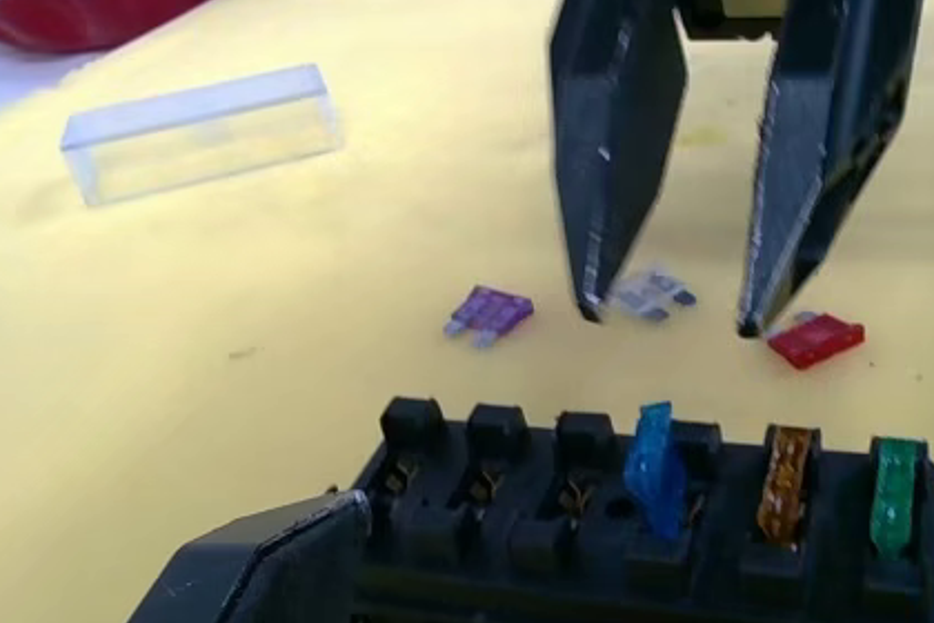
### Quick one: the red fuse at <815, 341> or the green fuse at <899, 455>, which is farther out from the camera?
red fuse

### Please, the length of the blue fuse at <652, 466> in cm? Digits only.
2.1

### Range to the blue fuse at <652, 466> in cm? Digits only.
13.3

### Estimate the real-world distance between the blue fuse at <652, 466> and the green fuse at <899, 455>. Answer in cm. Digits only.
3.6

